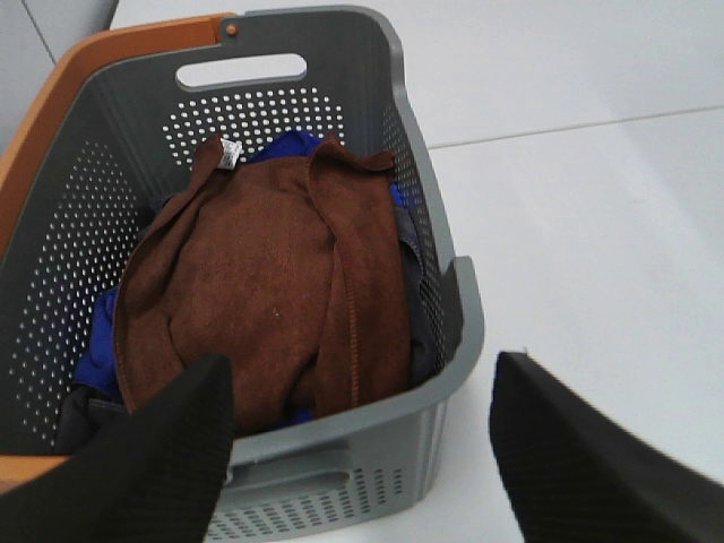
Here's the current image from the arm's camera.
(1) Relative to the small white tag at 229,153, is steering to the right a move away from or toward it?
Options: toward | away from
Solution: away from
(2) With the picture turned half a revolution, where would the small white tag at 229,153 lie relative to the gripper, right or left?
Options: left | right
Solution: right
